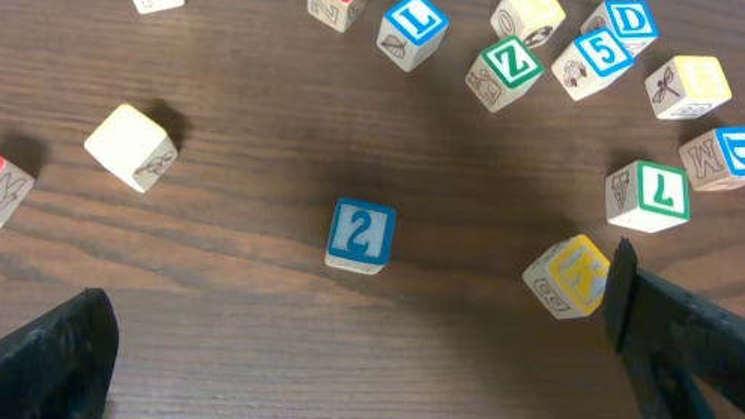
(1) To get my fingers lined up with the yellow block @ x=577, y=268, which way and how far do I move sideways? (in centimeters) A rough figure will do. Leave out the unit. Positive means right.
Solution: 11
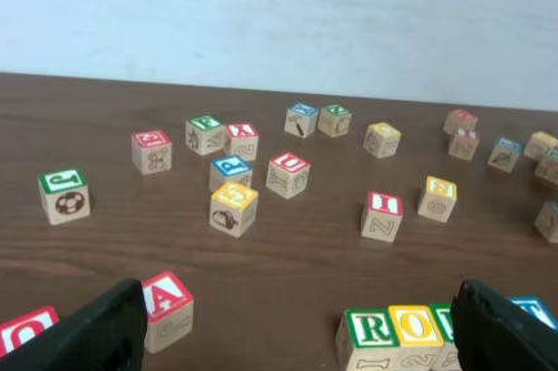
(2) To get my fingers lined up with the block @ x=63, y=186, which way and how far do I move sideways? (in centimeters) A rough figure will do. Leave out the unit. Count right as positive.
Solution: -18
